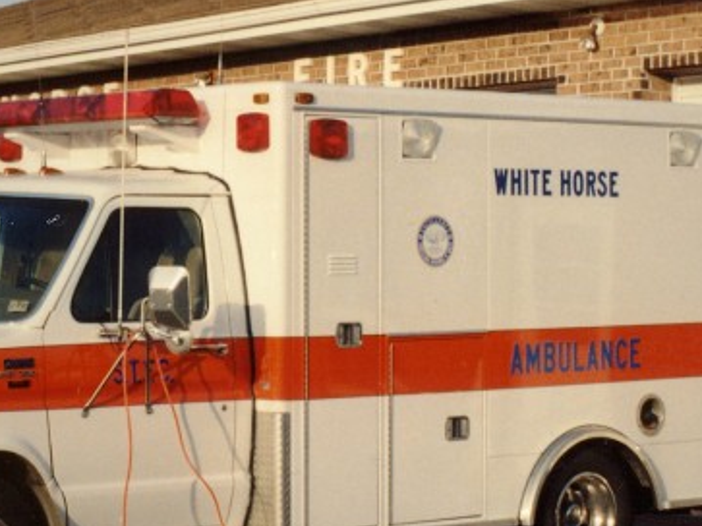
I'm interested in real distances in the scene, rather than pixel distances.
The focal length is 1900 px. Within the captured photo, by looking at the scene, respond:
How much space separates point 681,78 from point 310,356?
18.9 ft

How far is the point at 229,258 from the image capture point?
9.05 meters

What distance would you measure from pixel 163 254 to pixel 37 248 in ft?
1.99

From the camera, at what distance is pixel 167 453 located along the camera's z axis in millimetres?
8729

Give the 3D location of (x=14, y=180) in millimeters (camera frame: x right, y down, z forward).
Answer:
(-1632, -399, 9128)

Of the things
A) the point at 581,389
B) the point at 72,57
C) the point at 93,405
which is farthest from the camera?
the point at 72,57

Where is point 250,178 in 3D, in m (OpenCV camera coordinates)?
(-0.48, -0.40, 9.09)

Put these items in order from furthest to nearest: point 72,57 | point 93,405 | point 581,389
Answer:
point 72,57, point 581,389, point 93,405

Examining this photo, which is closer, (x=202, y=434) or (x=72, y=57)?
(x=202, y=434)

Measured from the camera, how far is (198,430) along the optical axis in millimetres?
8822

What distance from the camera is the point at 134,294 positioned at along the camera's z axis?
8.73 metres

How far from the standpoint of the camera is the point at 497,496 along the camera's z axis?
976 centimetres

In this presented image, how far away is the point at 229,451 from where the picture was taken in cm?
895

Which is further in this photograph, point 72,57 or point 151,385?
point 72,57

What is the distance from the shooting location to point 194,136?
9.30m

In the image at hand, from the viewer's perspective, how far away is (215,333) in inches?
350

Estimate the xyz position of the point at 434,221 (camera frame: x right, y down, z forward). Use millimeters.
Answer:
(417, -209, 9558)

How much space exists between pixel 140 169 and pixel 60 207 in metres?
0.72

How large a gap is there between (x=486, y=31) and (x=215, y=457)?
6.59 metres

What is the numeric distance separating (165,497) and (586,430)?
2549 mm

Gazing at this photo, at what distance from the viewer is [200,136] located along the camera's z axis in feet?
30.5

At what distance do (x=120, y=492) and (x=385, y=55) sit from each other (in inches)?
292
